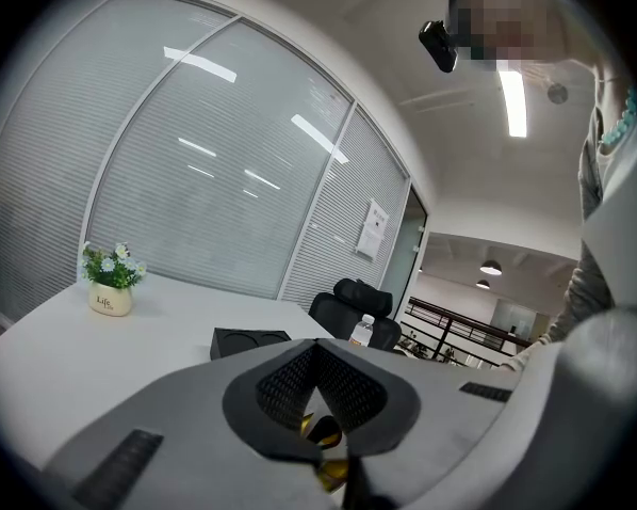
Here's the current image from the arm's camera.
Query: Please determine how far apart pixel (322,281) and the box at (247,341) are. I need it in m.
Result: about 0.876 meters
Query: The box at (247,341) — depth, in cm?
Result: about 33.6 centimeters
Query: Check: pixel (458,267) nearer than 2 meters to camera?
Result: no
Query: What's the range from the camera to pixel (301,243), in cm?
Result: about 103.1 centimeters
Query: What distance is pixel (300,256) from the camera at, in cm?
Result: about 104.5 centimeters
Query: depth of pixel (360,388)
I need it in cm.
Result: about 6.1 centimeters
